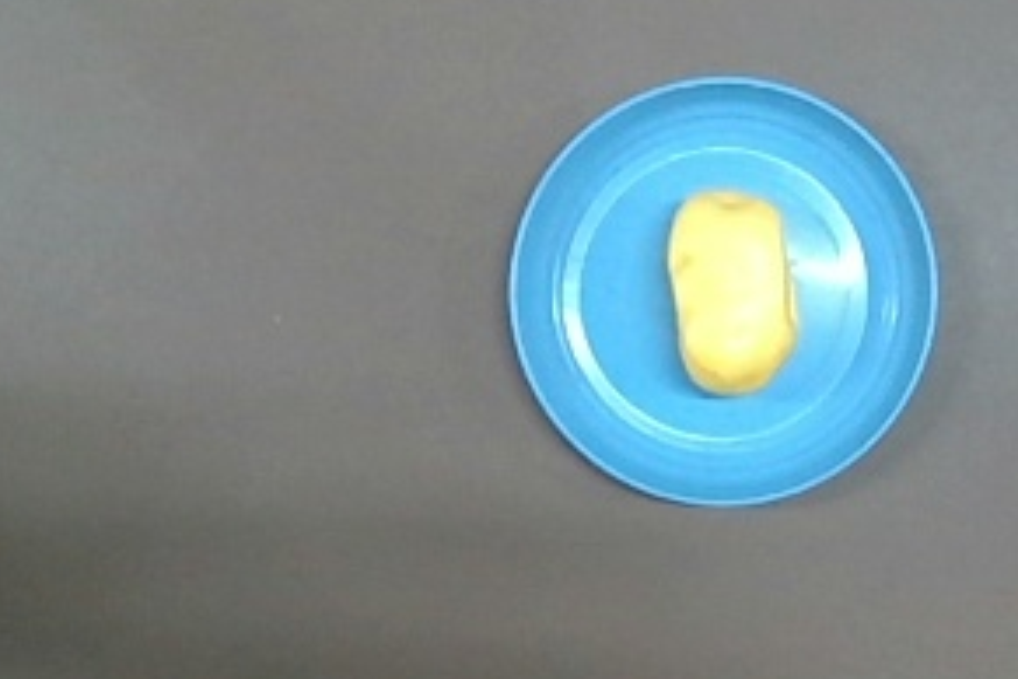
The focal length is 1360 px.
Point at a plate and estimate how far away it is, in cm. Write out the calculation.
Pixel: (589, 281)
Opposite edges: (724, 78), (724, 505)
Apparent span = 505 - 78 = 427 px
True span: about 19.8 cm
Distance = focal length * true span / apparent span = 1360 * 19.8 / 427 = 63.1 cm
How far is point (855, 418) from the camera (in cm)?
63.0
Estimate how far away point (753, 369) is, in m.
0.60
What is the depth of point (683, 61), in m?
0.64
